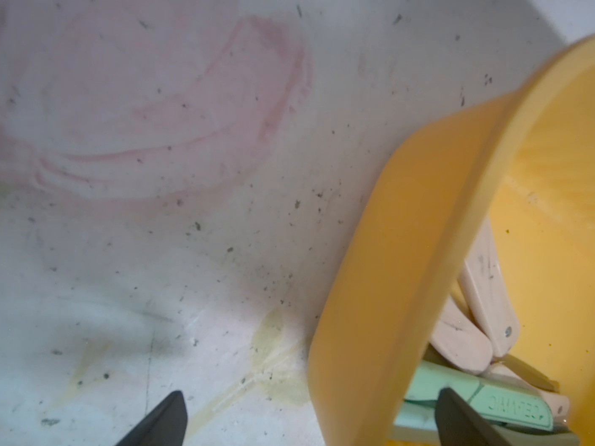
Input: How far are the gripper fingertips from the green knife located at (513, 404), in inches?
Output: It measures 5.0 in.
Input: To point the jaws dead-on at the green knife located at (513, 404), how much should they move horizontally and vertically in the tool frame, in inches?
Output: Go 4.3 in to the right and 2.1 in down.
